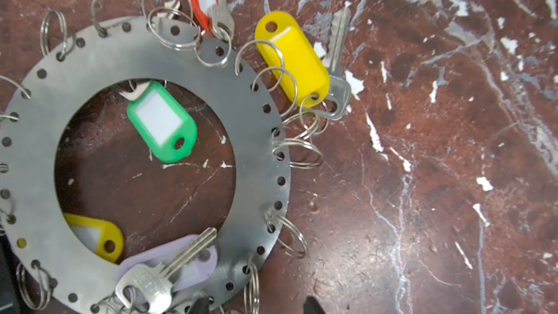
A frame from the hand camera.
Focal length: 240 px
Scanning this photo from top to bottom, which of the green oblong plastic key tag near x=166, y=127 or the yellow key near x=99, y=234 do you reach last?
The yellow key

If a hook dragged the yellow key near x=99, y=234 horizontally until it reached the nearer side edge of the picture, would it move left or right?
Left

